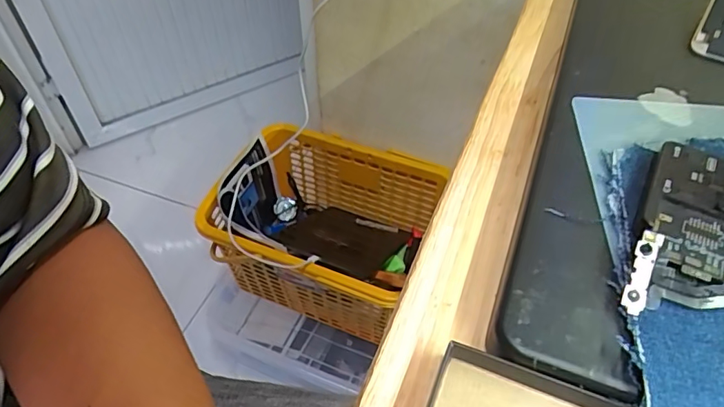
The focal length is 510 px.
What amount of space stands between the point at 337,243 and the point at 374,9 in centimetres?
43.9

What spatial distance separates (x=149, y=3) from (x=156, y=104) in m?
0.26

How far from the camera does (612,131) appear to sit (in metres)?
0.28

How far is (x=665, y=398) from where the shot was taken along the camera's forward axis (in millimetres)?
185

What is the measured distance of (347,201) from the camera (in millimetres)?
922

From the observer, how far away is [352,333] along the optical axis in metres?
0.82

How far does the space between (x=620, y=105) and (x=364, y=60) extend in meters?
0.44

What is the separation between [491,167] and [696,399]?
0.15 m

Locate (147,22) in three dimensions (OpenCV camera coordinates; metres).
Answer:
(-0.500, -0.421, 1.199)

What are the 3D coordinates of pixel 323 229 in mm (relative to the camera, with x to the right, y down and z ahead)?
(-70, 46, 925)

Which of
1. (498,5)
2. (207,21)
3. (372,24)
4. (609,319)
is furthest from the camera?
(207,21)

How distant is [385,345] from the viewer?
0.23 m

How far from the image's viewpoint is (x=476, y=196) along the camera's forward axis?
11.25 inches

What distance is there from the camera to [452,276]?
0.25 meters

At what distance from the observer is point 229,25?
4.406 feet

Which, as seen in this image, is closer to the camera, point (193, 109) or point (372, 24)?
point (372, 24)

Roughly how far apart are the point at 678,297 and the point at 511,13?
0.44 metres

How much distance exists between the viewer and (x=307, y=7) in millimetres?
712

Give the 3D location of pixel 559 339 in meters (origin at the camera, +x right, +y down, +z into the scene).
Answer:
(0.079, 0.055, 0.207)

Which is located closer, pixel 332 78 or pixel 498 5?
pixel 498 5

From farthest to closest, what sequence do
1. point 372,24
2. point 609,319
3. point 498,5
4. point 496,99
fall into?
point 372,24 > point 498,5 > point 496,99 > point 609,319

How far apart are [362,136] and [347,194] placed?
0.427 feet

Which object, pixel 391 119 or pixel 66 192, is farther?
pixel 391 119
